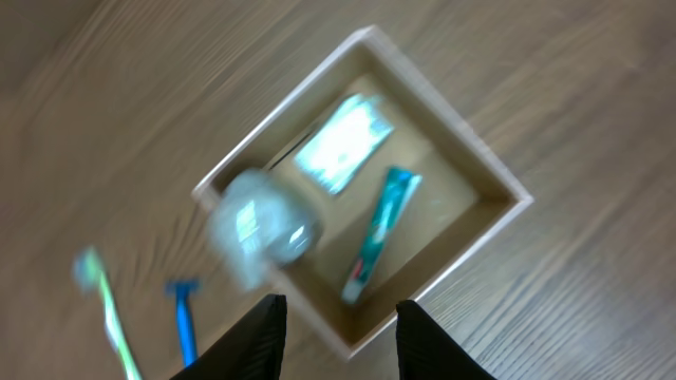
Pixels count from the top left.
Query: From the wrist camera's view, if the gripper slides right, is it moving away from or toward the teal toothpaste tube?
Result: toward
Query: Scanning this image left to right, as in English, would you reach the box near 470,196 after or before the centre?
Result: after
